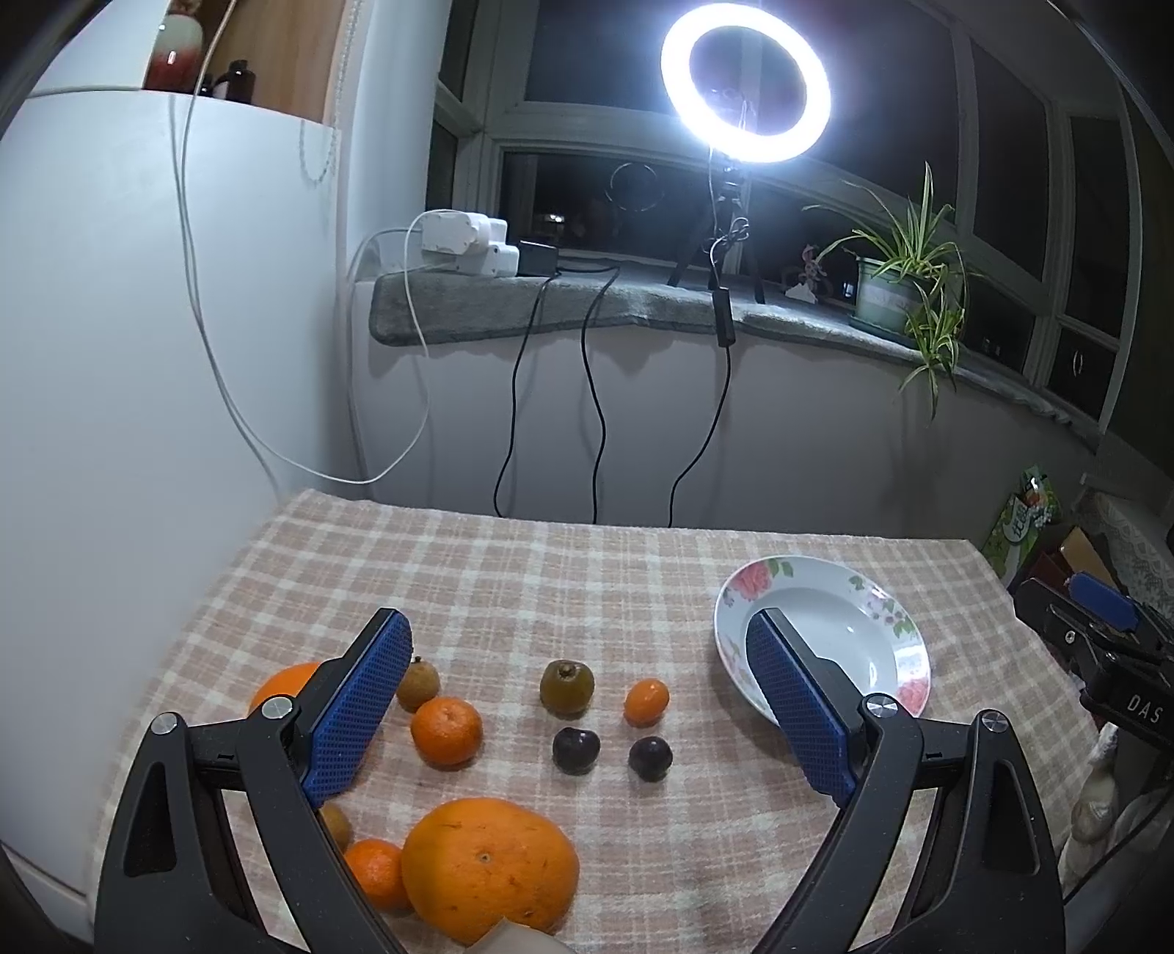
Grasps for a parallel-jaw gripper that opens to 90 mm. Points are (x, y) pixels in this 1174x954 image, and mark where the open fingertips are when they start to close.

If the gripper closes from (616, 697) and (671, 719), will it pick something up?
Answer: Yes

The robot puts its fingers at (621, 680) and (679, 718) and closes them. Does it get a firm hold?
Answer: Yes

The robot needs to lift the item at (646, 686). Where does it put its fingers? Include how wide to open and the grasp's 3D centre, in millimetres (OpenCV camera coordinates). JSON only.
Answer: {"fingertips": [[610, 693], [680, 718]], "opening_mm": 46, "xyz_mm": [40, 131, 247]}

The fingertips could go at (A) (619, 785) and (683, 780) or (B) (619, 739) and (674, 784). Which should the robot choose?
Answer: B

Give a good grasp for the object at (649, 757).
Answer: [[638, 733], [662, 788]]

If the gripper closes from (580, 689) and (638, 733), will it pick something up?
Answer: No

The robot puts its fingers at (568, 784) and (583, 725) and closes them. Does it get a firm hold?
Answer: Yes

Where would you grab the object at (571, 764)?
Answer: [[566, 786], [583, 723]]

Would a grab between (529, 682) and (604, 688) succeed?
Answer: Yes

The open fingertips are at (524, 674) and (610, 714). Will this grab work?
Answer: Yes

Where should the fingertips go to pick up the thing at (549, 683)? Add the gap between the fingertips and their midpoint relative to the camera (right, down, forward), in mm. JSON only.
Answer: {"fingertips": [[522, 687], [610, 699]], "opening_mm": 53, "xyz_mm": [-7, 122, 249]}

